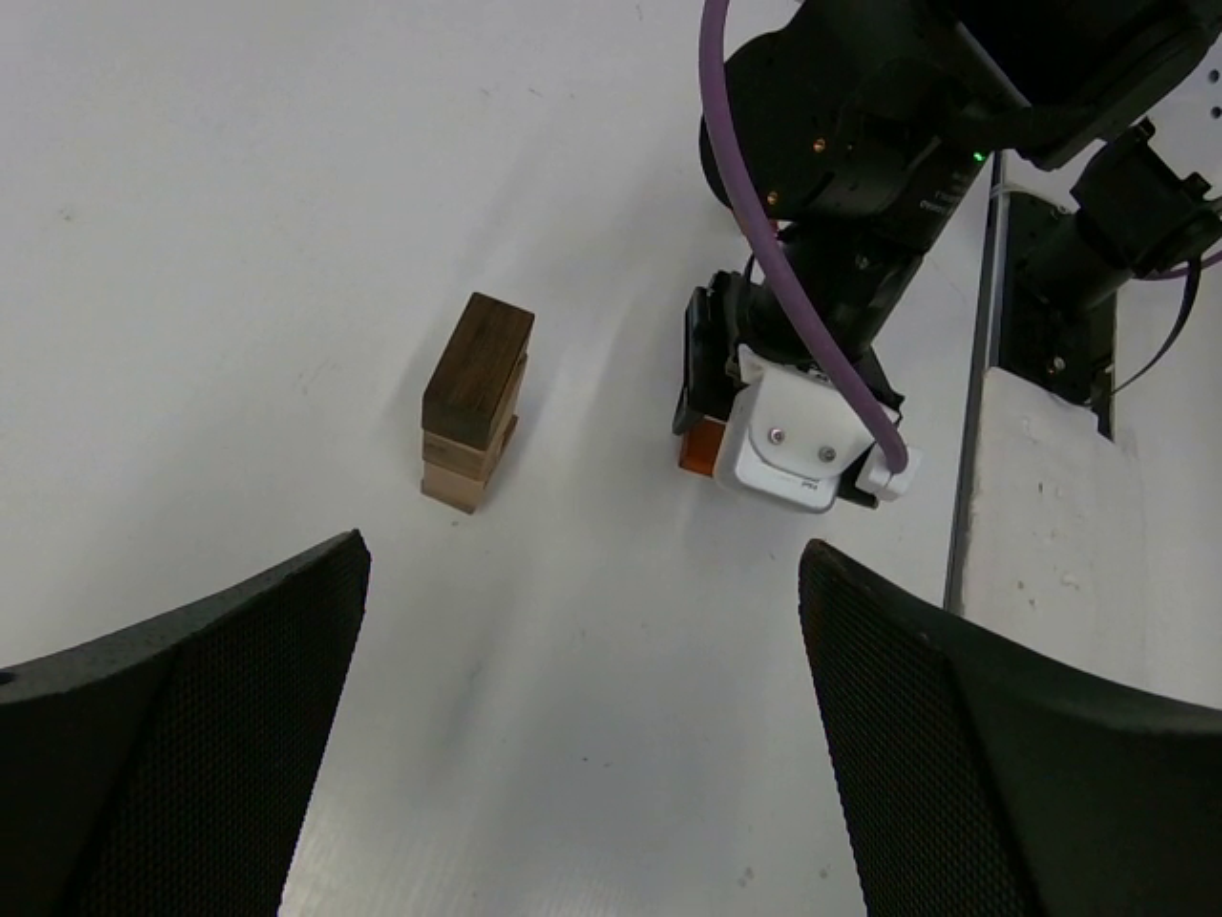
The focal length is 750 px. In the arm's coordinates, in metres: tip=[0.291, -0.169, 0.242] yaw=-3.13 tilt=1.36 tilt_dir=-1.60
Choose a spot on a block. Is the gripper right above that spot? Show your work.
Block: pixel (478, 367)
Spot straight below the gripper: (490, 722)
Error right in the picture ≈ -0.025 m
Error up in the picture ≈ 0.127 m
Picture right, in the arm's axes = (cos(yaw), sin(yaw)) = (cos(-3.13), sin(-3.13)) = (-1.000, -0.012)
Picture up, in the arm's axes = (-sin(yaw), cos(yaw)) = (0.012, -1.000)
Move = error right * picture right + error up * picture up = -0.025 * (-1.000, -0.012) + 0.127 * (0.012, -1.000) = (0.027, -0.127) m
New position = tip + move = (0.291, -0.169) + (0.027, -0.127) = (0.318, -0.296) m
Distance to move = sqrt(0.027^2 + (-0.127)^2) = 0.130 m
Lined up (within 0.02 m)? 0.130 >= 0.02, so no
